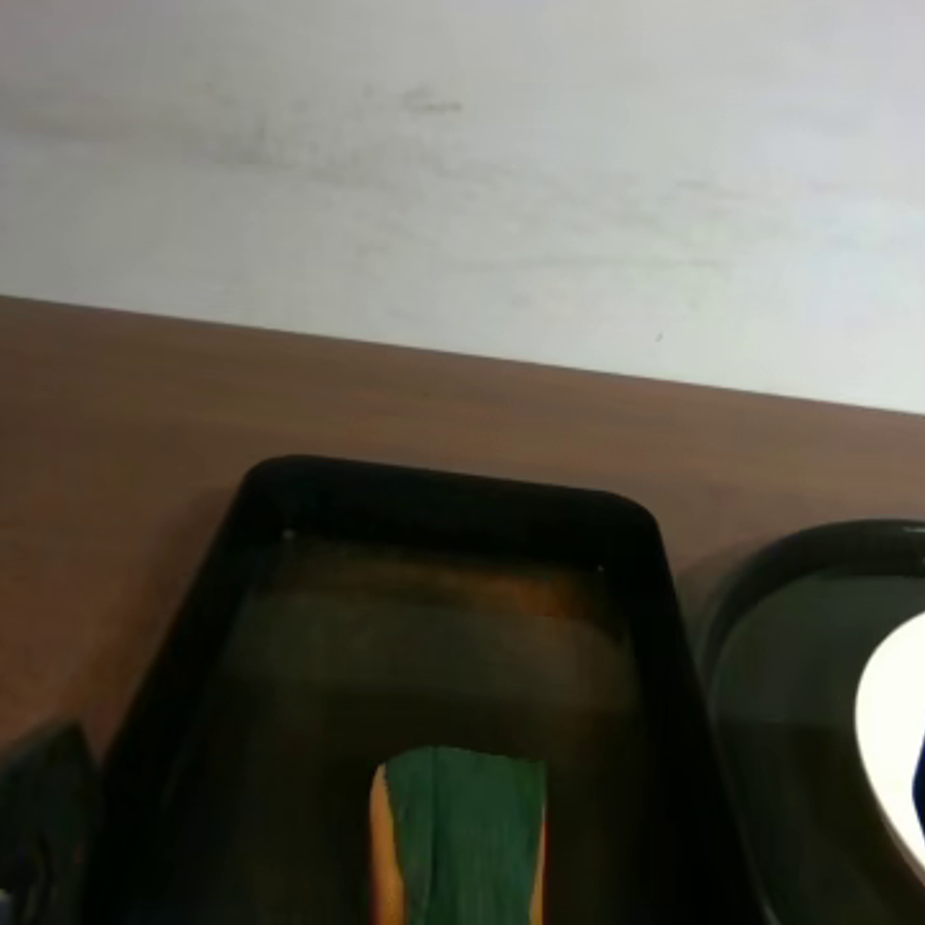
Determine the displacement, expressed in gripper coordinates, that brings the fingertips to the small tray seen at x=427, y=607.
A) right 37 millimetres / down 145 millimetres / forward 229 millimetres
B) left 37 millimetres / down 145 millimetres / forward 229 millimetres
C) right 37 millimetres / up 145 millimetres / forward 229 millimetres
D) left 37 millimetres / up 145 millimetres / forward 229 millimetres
B
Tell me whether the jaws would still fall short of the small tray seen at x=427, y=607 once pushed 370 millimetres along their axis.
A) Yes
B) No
B
